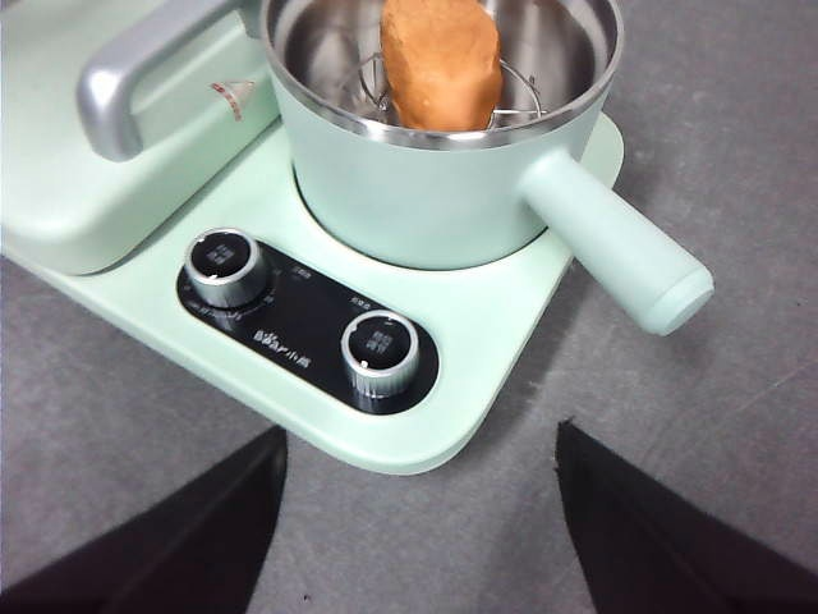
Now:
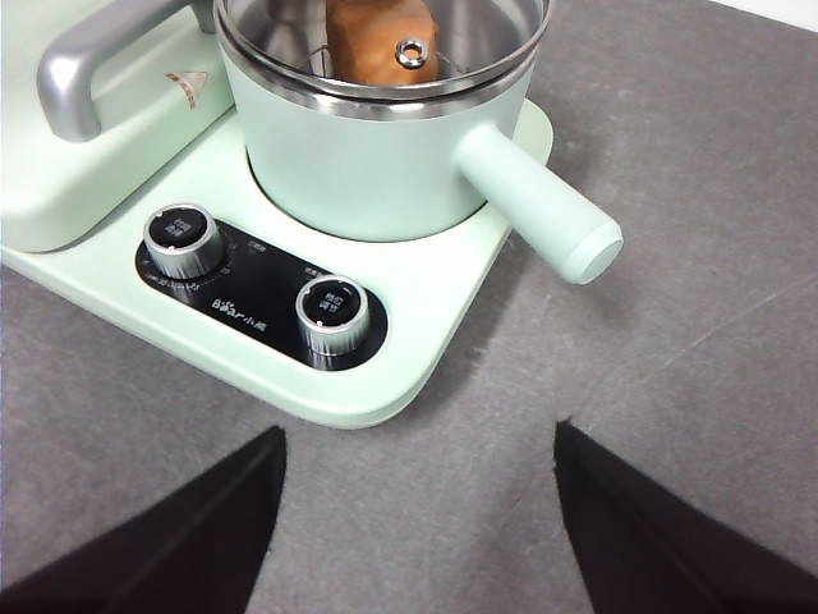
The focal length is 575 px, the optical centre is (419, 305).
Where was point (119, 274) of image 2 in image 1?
[159, 300]
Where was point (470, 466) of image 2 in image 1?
[523, 516]
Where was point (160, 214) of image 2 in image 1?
[202, 239]
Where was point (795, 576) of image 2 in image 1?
on the gripper
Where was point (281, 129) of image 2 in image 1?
[331, 153]
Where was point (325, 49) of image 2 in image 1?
[377, 57]
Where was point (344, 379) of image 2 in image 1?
[391, 424]
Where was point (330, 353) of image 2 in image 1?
[376, 395]
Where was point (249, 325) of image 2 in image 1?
[292, 360]
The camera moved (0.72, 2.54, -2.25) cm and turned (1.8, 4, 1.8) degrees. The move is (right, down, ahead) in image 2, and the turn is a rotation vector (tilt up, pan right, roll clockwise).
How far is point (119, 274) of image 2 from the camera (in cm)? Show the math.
In image 1: (159, 300)
Lens distortion: small
Corrected for the turn = (159, 300) rotated by (-1.8, -4, -1.8) degrees = (109, 327)
Parallax in y = 327 − 274 = 53 px
Pixels from centre = 327 − 305 = 22 px
Depth = (focal length × move down − pixels from centre × move ahead) ÷ parallax = (575 × 2.54 − 22 × (-2.25)) ÷ 53 = (1460.5 − (-49.5)) ÷ 53 = 1510 ÷ 53 = 28.5 cm
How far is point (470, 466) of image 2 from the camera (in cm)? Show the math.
In image 1: (523, 516)
Lens distortion: small
Corrected for the turn = (523, 516) rotated by (-1.8, -4, -1.8) degrees = (490, 532)
Parallax in y = 532 − 466 = 66 px
Pixels from centre = 532 − 305 = 227 px
Depth = (focal length × move down − pixels from centre × move ahead) ÷ parallax = (575 × 2.54 − 227 × (-2.25)) ÷ 66 = (1460.5 − (-510.75)) ÷ 66 = 1971.25 ÷ 66 = 29.9 cm
